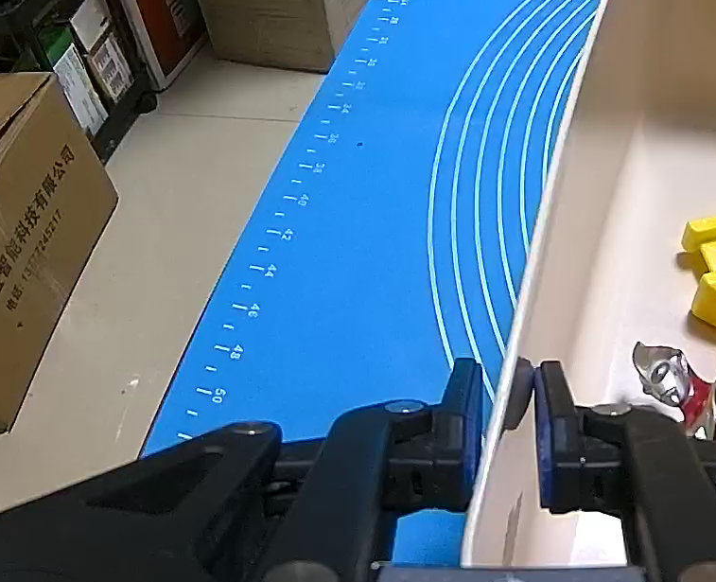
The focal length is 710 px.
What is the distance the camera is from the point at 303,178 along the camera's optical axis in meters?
0.325

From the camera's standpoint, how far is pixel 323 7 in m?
0.961

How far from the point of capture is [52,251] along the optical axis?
86.1 centimetres

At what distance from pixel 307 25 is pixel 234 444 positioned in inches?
39.37

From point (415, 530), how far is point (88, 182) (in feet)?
2.698

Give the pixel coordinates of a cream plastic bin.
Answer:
[586, 120]

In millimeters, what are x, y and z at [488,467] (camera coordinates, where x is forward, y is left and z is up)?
(111, -20, -29)

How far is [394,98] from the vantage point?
34.6 centimetres

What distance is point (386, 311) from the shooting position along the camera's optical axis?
277mm

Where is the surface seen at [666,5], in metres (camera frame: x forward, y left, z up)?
(0.256, -0.125, 0.119)

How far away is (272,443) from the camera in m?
0.095

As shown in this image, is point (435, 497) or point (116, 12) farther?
point (116, 12)

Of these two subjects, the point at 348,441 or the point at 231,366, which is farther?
the point at 231,366

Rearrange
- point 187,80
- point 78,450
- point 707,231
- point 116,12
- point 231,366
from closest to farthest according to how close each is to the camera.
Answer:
point 707,231, point 231,366, point 78,450, point 116,12, point 187,80

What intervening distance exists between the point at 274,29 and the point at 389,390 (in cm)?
90.6

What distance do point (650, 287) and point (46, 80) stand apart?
0.795 m

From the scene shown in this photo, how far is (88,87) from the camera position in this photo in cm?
97.1

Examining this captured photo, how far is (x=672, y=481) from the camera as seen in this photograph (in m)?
0.076
